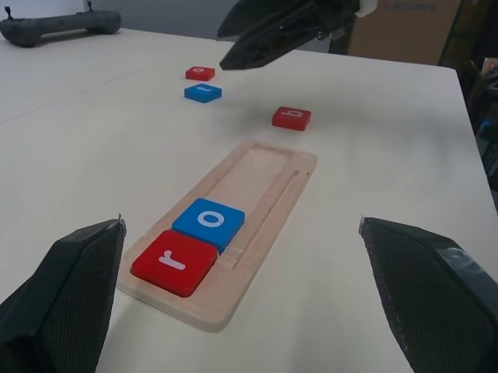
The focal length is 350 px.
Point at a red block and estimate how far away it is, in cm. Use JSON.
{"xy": [291, 118], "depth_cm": 32.6}
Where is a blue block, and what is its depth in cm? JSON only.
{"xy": [203, 92], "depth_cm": 38.4}
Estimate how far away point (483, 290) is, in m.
0.062
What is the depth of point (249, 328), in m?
0.144
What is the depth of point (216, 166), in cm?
25.4
